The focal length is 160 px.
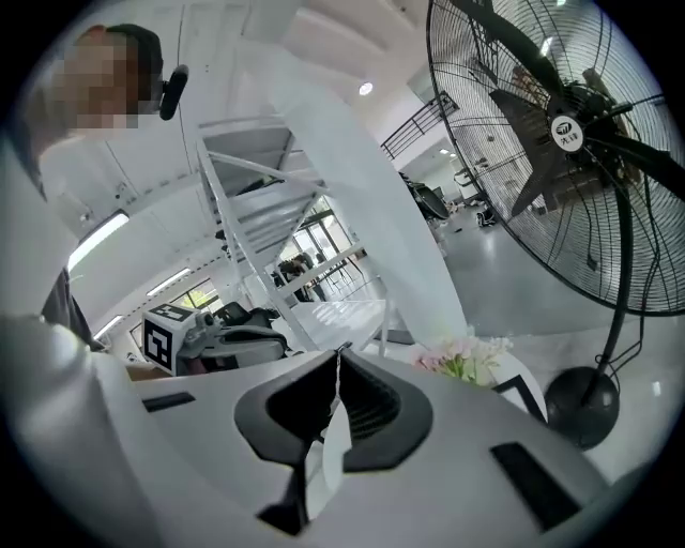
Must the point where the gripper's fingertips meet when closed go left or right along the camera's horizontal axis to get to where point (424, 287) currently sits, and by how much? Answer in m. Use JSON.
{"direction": "right", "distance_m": 0.341}

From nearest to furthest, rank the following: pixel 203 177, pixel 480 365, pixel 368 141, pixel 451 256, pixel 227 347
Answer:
1. pixel 227 347
2. pixel 480 365
3. pixel 368 141
4. pixel 203 177
5. pixel 451 256

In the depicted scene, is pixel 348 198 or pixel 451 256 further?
pixel 451 256

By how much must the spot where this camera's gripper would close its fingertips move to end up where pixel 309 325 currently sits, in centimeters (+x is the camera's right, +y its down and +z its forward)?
(-27.4, 41.5, 121.9)

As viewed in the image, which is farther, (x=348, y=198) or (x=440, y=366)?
(x=348, y=198)

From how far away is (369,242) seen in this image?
69.6cm

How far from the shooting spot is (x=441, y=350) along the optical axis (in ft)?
0.73

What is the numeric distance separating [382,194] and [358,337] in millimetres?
688

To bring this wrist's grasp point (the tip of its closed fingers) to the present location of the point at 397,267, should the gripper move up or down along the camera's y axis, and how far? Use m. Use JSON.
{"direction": "up", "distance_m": 0.071}

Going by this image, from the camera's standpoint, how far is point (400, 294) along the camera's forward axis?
2.363ft

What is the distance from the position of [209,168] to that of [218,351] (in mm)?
683

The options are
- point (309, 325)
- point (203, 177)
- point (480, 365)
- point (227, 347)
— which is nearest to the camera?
point (227, 347)

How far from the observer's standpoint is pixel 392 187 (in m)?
0.61

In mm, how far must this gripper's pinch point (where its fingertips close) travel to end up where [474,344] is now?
247

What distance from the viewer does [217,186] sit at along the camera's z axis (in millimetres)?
470

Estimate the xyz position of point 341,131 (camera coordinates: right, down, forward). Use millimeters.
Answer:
(-3, -583, 547)

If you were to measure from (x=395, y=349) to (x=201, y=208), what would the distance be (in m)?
3.36

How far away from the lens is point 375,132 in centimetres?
449.8

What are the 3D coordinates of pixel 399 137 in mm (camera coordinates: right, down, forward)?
(1907, -4473, 4321)

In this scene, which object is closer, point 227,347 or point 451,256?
point 227,347

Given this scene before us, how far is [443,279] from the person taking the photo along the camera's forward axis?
2.291 ft

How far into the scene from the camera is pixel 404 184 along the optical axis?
0.67m

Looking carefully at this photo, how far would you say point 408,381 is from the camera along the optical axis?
0.210 feet

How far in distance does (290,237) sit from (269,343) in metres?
1.53

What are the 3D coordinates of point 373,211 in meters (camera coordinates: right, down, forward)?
(0.119, -0.236, 0.608)

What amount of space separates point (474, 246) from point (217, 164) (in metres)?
2.66

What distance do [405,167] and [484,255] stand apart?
475.5 cm
